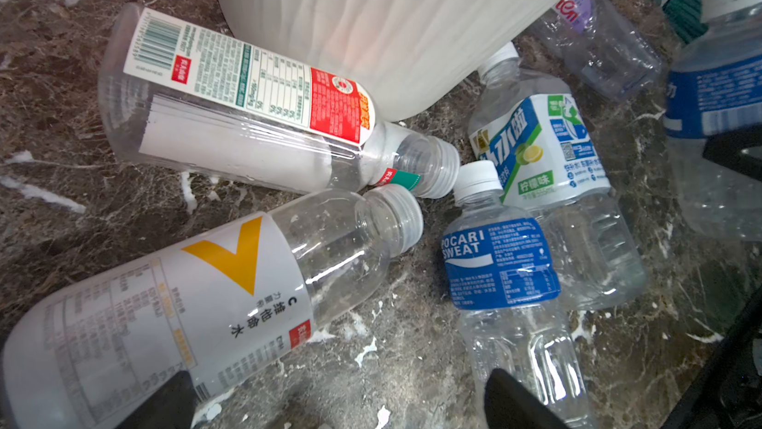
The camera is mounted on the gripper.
At what distance from the camera does the white-labelled bottle @ (x=212, y=305) appear in mm? Leave out the unit.
=> 120
Could a parallel gripper set to 100 mm close around the white-labelled bottle @ (x=212, y=305)? True or false?
=> True
